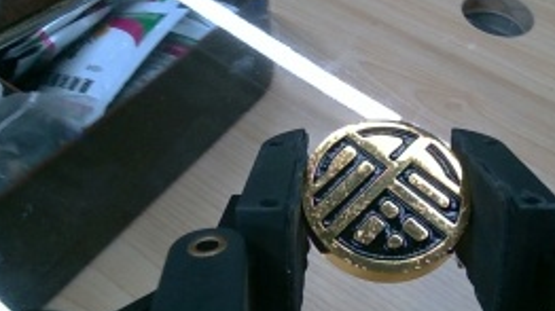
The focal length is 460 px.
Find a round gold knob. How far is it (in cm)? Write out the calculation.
Location: (386, 204)
Edge pixels: (385, 123), (385, 280)
Size in the image = 280 - 123 = 157 px
Actual size ≈ 3.3 cm
Distance from the camera = focal length * actual size / size in the image = 460 * 3.3 / 157 = 9.7 cm
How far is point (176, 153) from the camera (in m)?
0.213
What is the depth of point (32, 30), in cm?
20.6
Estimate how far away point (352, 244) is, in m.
0.086
